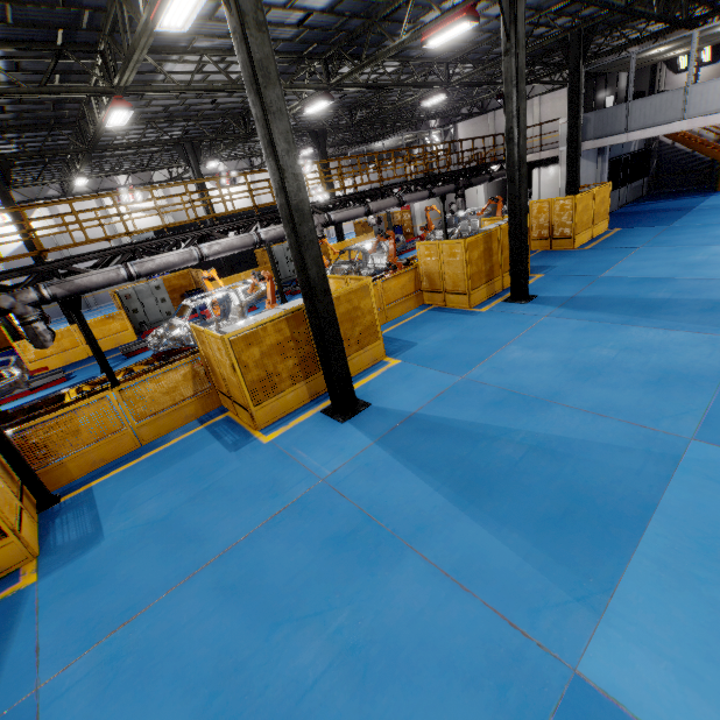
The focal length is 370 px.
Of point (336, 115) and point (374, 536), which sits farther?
point (336, 115)

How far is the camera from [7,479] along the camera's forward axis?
658 centimetres

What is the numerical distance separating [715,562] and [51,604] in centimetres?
819

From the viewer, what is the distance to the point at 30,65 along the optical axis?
1049 cm

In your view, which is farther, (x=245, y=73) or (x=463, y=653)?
(x=245, y=73)

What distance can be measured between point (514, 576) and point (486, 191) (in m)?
28.0

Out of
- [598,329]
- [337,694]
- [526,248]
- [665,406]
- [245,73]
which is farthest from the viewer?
[526,248]

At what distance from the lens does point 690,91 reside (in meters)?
15.0

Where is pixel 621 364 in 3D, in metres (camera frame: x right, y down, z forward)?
(5.38, 0.08, 7.65)

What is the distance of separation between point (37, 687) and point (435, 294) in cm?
1261

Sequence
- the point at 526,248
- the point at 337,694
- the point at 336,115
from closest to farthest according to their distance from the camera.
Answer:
1. the point at 337,694
2. the point at 526,248
3. the point at 336,115

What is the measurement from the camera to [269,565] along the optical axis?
5.00 meters

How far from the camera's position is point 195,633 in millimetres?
4377

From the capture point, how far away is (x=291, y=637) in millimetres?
4108

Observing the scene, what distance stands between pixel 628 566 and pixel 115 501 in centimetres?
799

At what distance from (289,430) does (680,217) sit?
70.8 feet

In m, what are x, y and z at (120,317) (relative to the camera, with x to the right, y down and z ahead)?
(-11.02, -1.96, 17.19)

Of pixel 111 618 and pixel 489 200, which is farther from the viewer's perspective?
pixel 489 200

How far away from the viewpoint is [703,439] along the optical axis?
5.45m

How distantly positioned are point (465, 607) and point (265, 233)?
11.8 meters

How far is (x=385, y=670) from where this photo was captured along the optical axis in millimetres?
3658

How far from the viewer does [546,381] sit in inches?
300

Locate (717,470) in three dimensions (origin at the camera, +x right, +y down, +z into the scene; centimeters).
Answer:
(474, 146, 494)
